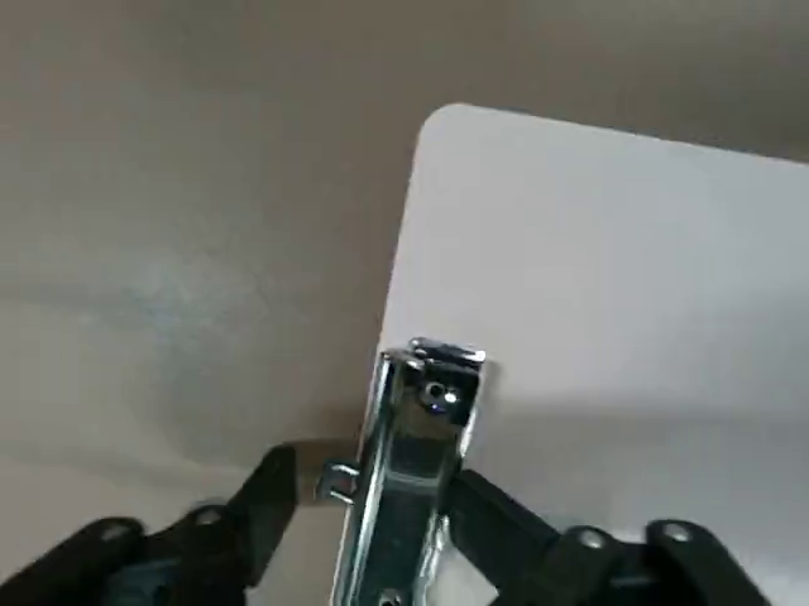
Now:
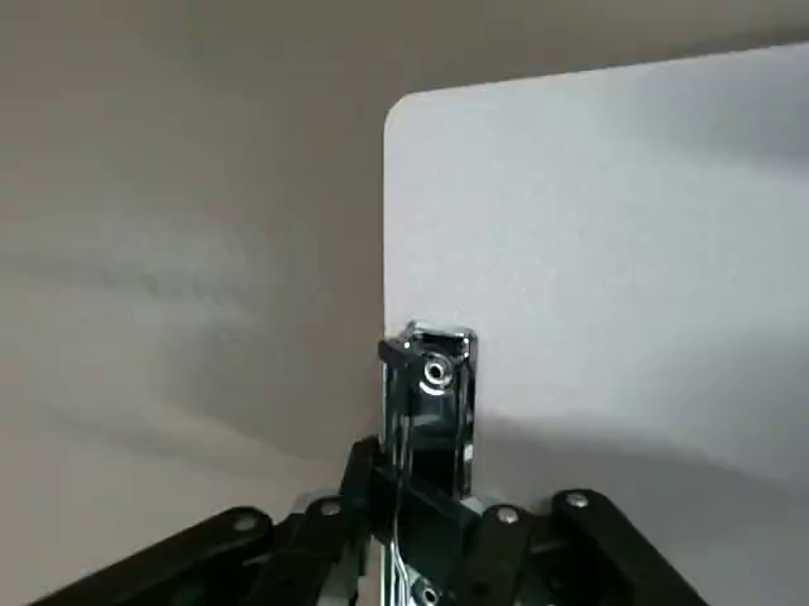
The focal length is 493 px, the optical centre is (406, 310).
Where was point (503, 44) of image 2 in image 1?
[448, 66]
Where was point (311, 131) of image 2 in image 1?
[255, 160]
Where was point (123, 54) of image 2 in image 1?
[59, 84]
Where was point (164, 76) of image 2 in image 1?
[103, 105]
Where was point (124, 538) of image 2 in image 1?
hidden
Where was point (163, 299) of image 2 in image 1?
[112, 335]
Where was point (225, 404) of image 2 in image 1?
[179, 442]
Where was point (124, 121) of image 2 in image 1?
[64, 153]
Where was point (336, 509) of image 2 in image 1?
on the gripper
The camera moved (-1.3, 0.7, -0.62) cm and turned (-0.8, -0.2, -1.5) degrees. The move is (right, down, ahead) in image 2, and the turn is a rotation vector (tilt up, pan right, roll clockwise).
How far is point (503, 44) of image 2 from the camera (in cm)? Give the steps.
In image 1: (448, 66)
Lens distortion: small
With the camera's turn undone = (448, 66) rotated by (0.8, 0.2, 1.5) degrees = (457, 59)
Parallax in x = 457 - 503 = -46 px
Pixels from centre = 457 - 406 = 51 px
Depth = (focal length * move right - pixels from centre * move ahead) / parallax = (493 * (-1.3) - 51 * (-0.62)) / (-46) = (-640.9 - (-31.62)) / (-46) = -609.28 / (-46) = 13.2 cm
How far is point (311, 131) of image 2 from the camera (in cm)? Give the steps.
In image 1: (255, 160)
Lens distortion: small
With the camera's turn undone = (255, 160) rotated by (0.8, 0.2, 1.5) degrees = (260, 149)
Parallax in x = 260 - 311 = -51 px
Pixels from centre = 260 - 406 = -146 px
Depth = (focal length * move right - pixels from centre * move ahead) / parallax = (493 * (-1.3) - (-146) * (-0.62)) / (-51) = (-640.9 - 90.52) / (-51) = -731.42 / (-51) = 14.3 cm
